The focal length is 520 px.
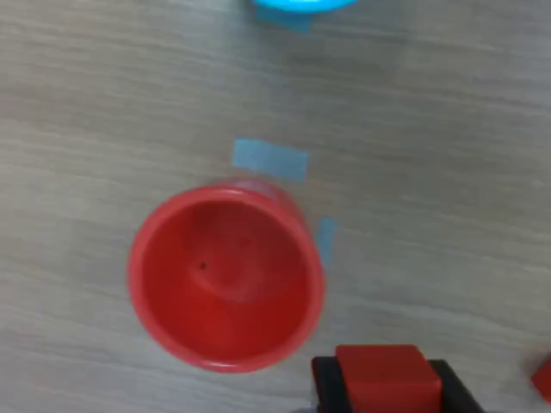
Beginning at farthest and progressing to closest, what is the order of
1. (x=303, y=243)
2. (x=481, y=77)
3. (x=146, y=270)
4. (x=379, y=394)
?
(x=481, y=77) → (x=146, y=270) → (x=303, y=243) → (x=379, y=394)

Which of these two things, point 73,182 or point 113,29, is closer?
point 113,29

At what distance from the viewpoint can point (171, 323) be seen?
27.5cm

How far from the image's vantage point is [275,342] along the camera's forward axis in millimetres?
264

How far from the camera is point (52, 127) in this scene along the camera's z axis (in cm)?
31.6

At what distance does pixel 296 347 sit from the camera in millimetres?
258

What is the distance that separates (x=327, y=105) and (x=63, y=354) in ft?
0.783

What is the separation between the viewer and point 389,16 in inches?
11.24

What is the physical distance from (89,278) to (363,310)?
0.175 m

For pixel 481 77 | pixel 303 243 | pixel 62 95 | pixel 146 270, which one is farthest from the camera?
pixel 62 95

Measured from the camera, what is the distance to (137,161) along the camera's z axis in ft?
1.039

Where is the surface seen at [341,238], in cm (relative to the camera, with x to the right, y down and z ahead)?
(4.0, 1.9, 31.8)

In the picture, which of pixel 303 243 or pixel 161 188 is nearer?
pixel 303 243

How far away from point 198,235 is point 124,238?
50 mm

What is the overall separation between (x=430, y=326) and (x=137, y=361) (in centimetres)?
19.1

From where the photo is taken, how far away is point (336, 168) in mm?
308

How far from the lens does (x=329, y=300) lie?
32.9 cm

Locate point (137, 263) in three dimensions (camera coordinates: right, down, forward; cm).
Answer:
(-6.6, 2.7, 25.2)

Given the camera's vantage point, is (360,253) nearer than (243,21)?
No

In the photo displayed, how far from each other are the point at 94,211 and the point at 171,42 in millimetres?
113

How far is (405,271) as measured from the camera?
320 millimetres

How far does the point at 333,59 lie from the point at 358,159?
0.190ft

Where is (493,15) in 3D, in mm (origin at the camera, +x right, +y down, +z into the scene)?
(116, -102, 281)
